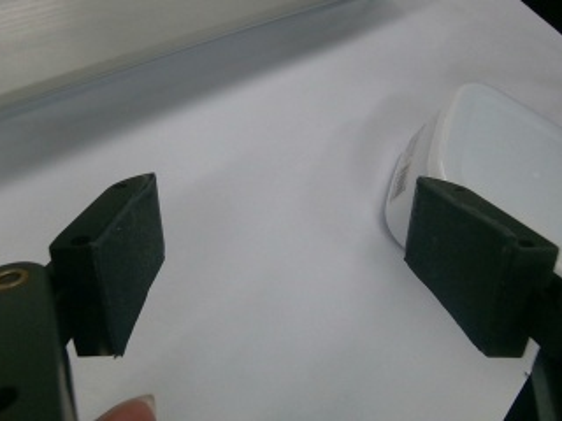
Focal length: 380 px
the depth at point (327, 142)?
Its depth is about 272 millimeters.
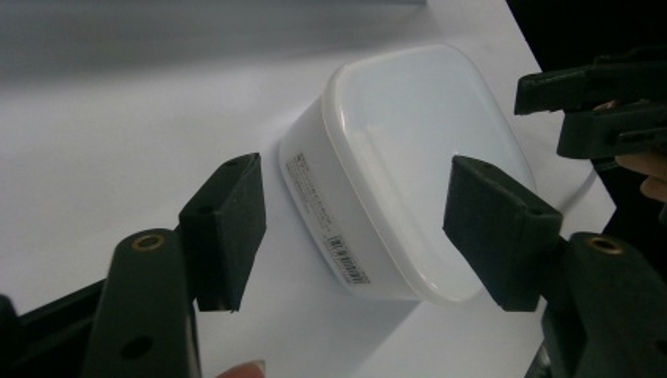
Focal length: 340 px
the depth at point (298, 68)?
Its depth is about 210 millimeters.
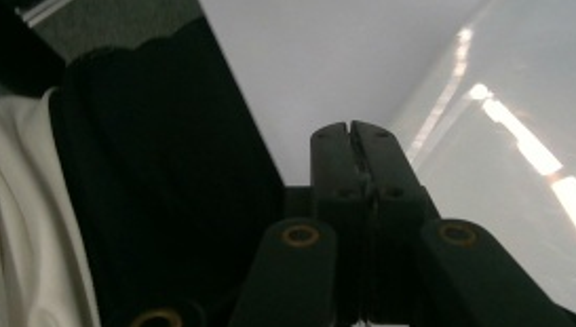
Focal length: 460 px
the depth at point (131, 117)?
Its depth is about 311 millimeters.
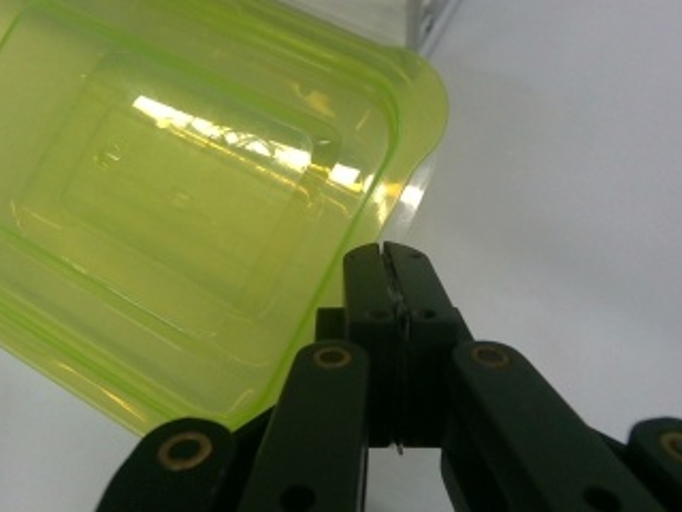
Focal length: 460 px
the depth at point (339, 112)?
Its depth is about 164 millimeters.
